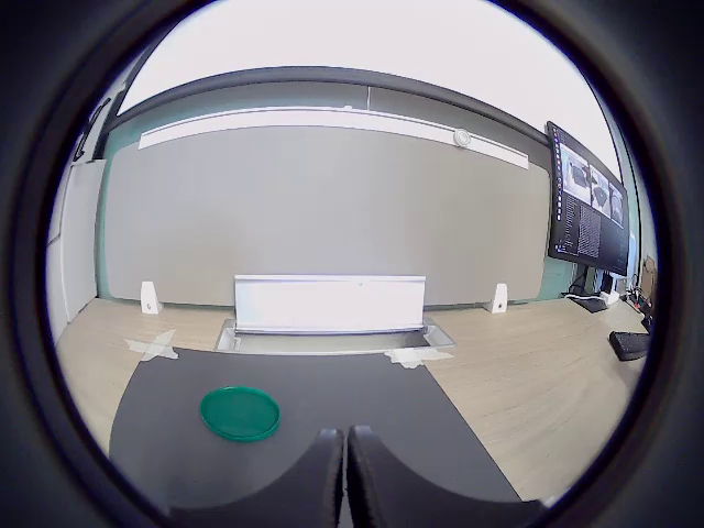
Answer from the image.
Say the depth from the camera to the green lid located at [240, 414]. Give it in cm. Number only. 25.5
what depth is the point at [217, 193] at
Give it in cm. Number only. 43.2
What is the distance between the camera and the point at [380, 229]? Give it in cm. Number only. 50.6
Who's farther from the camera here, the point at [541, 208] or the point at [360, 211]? point at [541, 208]
